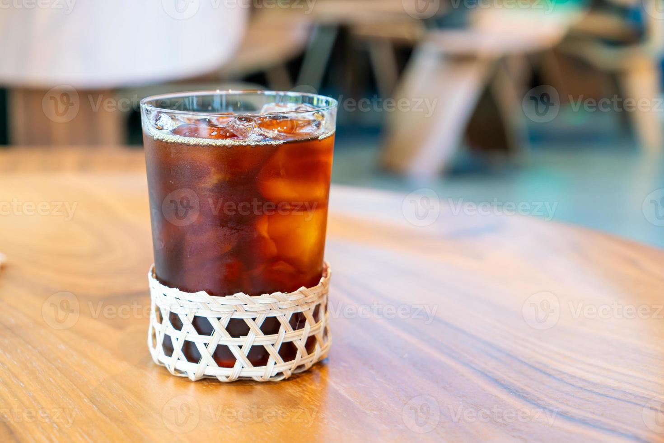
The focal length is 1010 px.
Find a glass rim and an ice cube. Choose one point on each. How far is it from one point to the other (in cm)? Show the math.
Glass rim: pixel (233, 91), depth ≈ 46.5 cm
Ice cube: pixel (290, 108), depth ≈ 45.9 cm
Offset across the image ≈ 2.8 cm
Depth offset = 46.5 - 45.9 = 0.6 cm
Straight-line distance = √(offset across the image² + depth offset²) = √(2.8² + 0.6²) = 2.9 cm
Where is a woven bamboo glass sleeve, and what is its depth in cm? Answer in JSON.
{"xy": [239, 344], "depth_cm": 42.4}
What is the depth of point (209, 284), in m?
0.427
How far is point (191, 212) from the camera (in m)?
0.425
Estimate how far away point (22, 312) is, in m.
0.479
